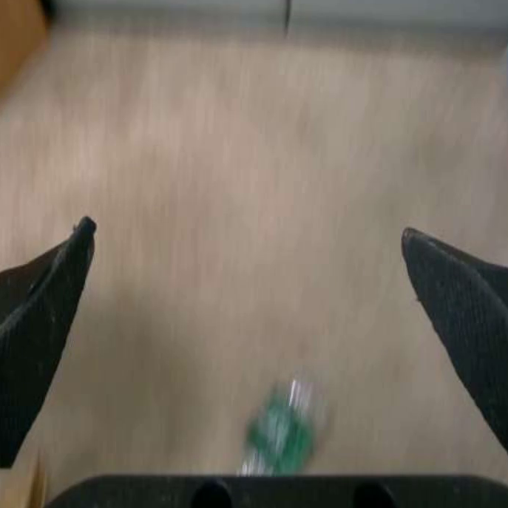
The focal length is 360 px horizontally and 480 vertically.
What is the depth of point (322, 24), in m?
0.737
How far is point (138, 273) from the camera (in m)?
0.488
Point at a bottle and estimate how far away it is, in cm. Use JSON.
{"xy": [279, 432], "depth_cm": 38.2}
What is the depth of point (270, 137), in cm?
59.2
